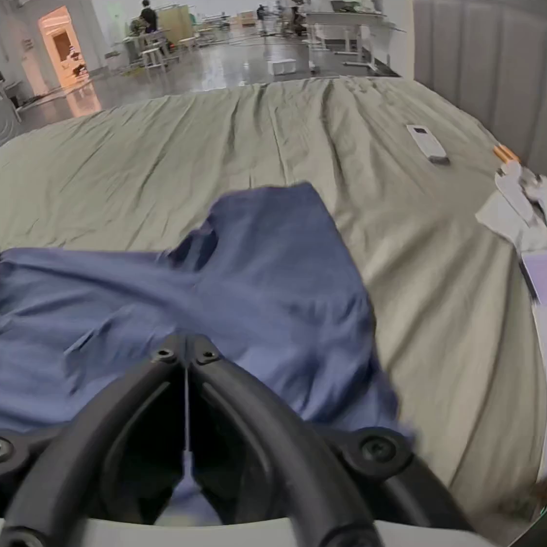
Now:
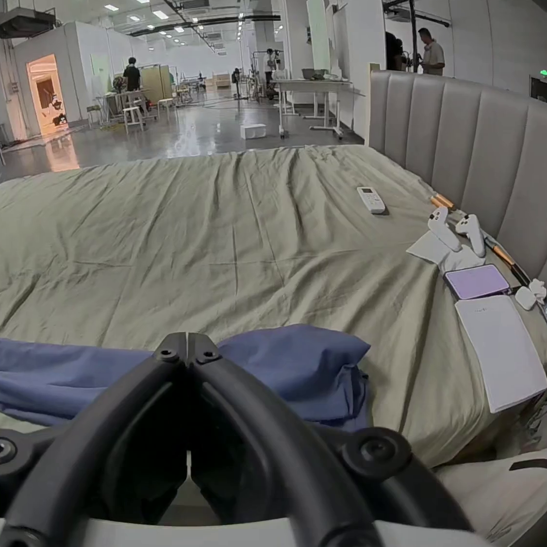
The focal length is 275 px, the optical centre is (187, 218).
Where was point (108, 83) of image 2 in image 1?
[125, 28]
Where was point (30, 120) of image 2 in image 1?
[49, 74]
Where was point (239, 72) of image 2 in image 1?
[263, 8]
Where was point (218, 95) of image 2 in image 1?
[243, 33]
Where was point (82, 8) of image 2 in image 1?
out of view
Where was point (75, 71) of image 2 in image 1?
[90, 20]
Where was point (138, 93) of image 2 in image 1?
[156, 35]
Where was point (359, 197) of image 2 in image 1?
[412, 138]
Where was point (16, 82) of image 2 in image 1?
[30, 39]
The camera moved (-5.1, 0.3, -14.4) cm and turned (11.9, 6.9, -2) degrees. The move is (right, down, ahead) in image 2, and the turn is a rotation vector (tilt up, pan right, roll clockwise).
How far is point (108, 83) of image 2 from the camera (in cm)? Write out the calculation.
Same point in image 1: (125, 28)
Lens distortion: too large to triangulate
Depth ≈ 722.4 cm
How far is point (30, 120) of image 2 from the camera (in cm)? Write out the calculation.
Same point in image 1: (49, 74)
Lens distortion: too large to triangulate
Depth ≈ 695.0 cm
